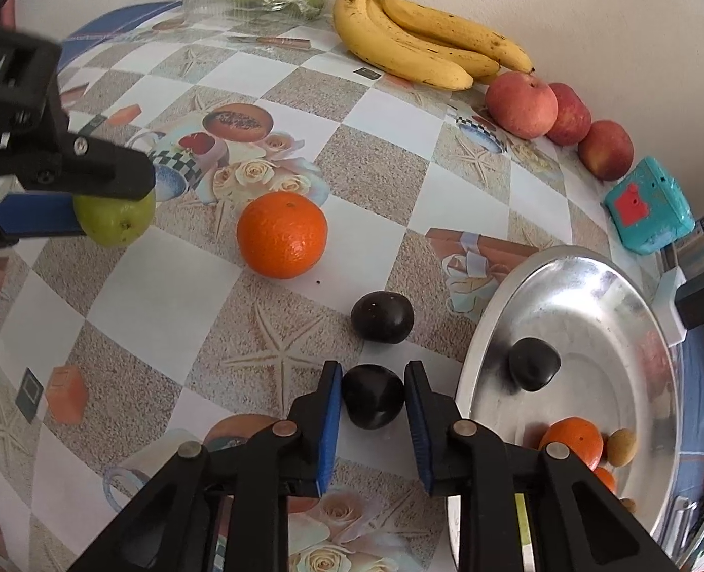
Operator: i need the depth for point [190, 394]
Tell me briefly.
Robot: Maybe 11.4 centimeters.
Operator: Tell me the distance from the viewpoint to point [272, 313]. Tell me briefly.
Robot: Estimated at 13.7 centimeters.
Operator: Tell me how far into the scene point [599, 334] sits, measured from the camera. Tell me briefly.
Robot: Maybe 17.3 centimeters.
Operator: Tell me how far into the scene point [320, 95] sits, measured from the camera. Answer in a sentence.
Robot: Point [320, 95] sits about 20.6 centimeters away.
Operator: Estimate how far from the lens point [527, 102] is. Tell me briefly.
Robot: Around 21.1 centimeters.
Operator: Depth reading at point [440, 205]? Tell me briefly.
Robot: 18.3 centimeters, roughly.
